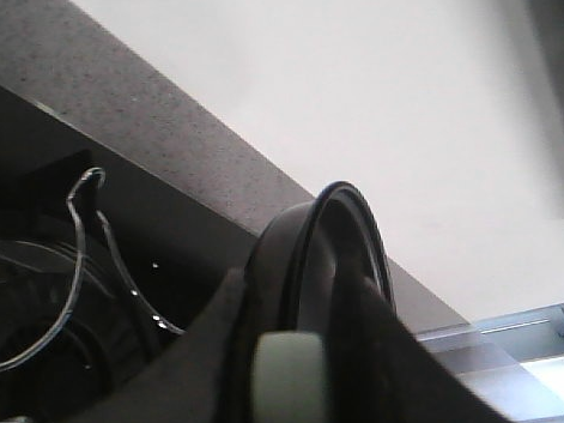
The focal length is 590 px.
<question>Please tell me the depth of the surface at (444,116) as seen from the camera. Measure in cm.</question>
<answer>55.3 cm</answer>
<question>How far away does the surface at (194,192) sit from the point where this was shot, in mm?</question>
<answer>477 mm</answer>
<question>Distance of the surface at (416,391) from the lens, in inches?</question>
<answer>3.0 in</answer>
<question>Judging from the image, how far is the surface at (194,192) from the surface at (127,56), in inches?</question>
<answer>4.6 in</answer>
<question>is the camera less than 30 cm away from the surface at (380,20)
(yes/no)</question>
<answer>No</answer>
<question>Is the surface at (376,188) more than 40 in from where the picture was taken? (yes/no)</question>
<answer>No</answer>
